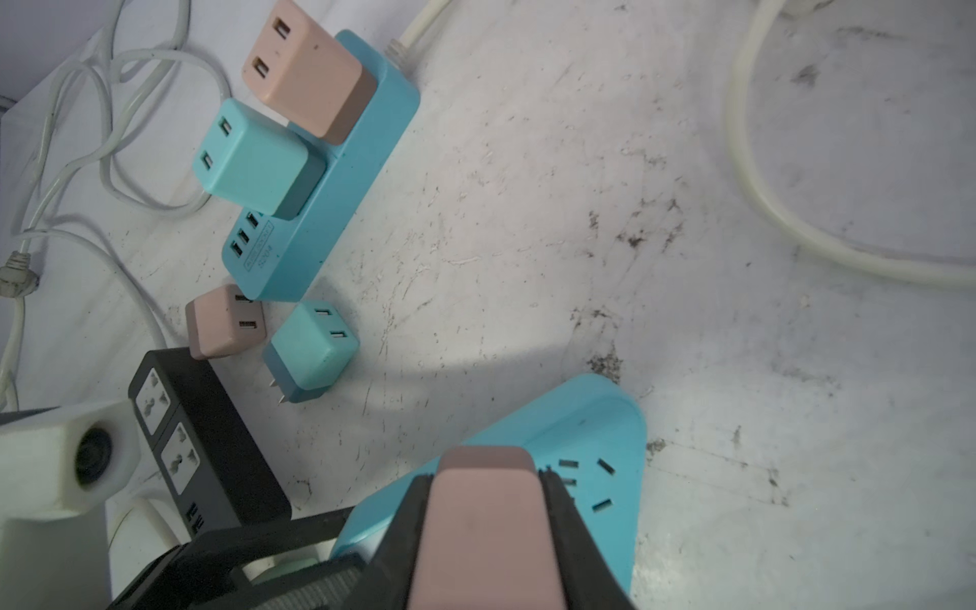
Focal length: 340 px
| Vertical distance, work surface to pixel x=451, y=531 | 4.4 inches |
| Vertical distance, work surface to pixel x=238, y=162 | 2.9 inches |
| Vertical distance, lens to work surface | 6.9 inches |
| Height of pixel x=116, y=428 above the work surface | 4.1 inches |
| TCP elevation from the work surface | 3.4 inches |
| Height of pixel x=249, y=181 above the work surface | 2.5 inches |
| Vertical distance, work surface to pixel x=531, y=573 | 4.4 inches |
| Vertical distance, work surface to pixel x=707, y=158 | 0.0 inches |
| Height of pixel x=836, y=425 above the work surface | 0.0 inches |
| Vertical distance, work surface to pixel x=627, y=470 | 1.1 inches |
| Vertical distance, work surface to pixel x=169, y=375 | 1.1 inches |
